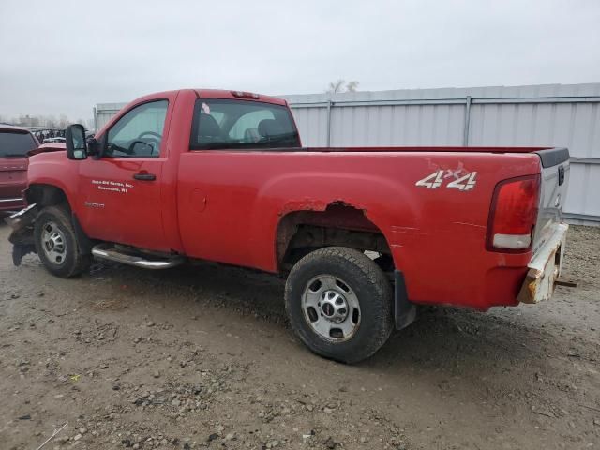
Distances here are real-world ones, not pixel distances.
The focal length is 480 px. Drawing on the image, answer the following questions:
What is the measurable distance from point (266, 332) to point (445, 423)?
66.6 inches

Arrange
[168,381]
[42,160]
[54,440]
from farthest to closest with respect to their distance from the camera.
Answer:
[42,160] > [168,381] > [54,440]

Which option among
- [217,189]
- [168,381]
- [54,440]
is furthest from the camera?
[217,189]

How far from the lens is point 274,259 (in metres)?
3.69

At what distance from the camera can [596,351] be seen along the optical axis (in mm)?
3697

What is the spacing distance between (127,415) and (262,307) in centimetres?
190

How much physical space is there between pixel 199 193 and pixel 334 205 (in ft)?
4.03

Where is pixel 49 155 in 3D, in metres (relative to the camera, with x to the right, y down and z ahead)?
(-2.78, -0.77, 5.31)

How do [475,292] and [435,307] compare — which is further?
[435,307]

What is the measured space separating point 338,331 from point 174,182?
1.87m

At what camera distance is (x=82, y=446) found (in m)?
2.55

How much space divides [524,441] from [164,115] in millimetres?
3700

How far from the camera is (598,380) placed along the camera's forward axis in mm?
3264

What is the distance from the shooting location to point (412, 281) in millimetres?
3025

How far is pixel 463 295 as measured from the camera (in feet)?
9.53

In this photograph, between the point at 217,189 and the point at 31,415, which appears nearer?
the point at 31,415

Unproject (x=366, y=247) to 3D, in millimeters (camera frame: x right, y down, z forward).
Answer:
(484, 161, 3514)

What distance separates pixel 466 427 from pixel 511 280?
2.89 ft

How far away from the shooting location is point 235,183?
372cm

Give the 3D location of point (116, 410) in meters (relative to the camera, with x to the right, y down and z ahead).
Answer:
(-1.10, 1.11, 2.87)

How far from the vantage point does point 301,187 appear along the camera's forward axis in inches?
132

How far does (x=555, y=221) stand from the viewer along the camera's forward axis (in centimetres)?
373
